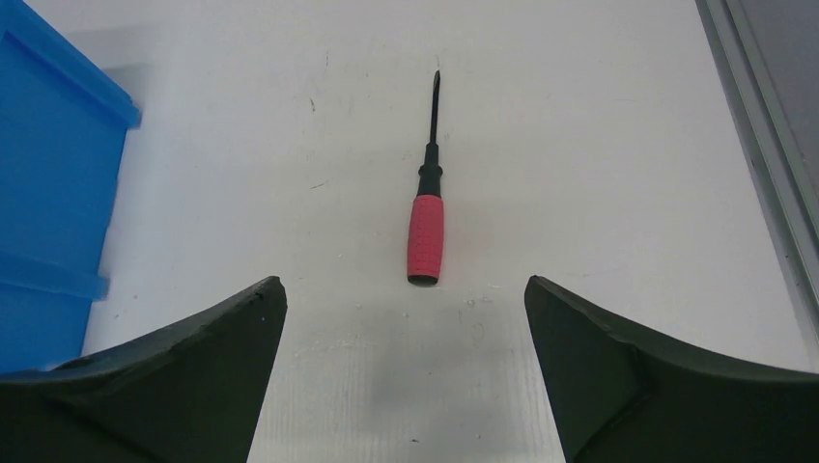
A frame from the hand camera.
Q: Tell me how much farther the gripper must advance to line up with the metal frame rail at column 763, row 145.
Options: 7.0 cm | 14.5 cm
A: 14.5 cm
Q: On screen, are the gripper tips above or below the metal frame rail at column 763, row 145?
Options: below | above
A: below
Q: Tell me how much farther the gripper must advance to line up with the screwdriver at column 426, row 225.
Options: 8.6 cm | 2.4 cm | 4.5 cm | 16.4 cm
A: 8.6 cm
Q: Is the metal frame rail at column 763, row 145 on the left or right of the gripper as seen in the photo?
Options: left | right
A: right
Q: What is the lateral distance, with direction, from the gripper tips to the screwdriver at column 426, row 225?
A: right: 1.1 cm
